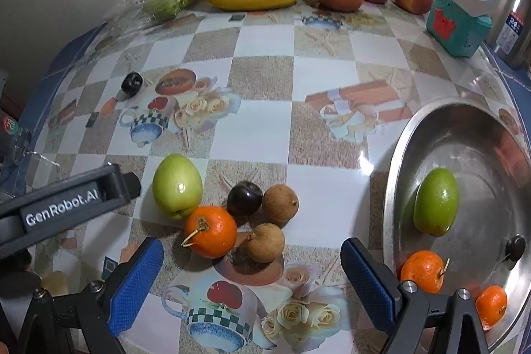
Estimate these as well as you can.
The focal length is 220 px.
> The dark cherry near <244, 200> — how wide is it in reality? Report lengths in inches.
0.9 inches
